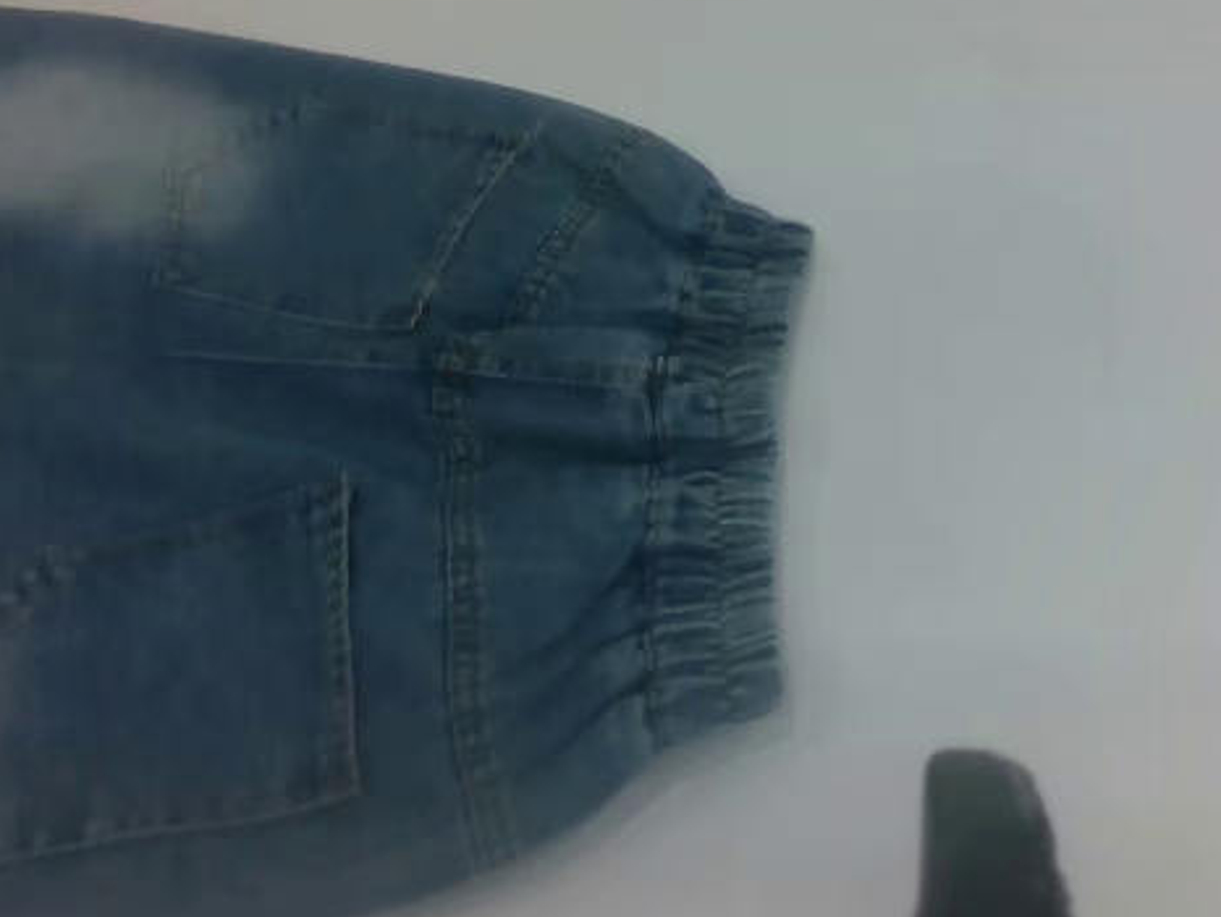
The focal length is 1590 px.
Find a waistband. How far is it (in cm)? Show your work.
Pixel: (716, 499)
Opposite edges: (655, 467), (775, 476)
Span in the image = √((775 − 655)² + (476 − 467)²) = 120 px
Physical span ≈ 4.0 cm
Depth = focal length × physical span ÷ span in the image = 1590 × 4.0 ÷ 120 = 53.0 cm
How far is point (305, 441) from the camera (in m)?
0.55
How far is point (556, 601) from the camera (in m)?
0.50
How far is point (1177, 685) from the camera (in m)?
0.48
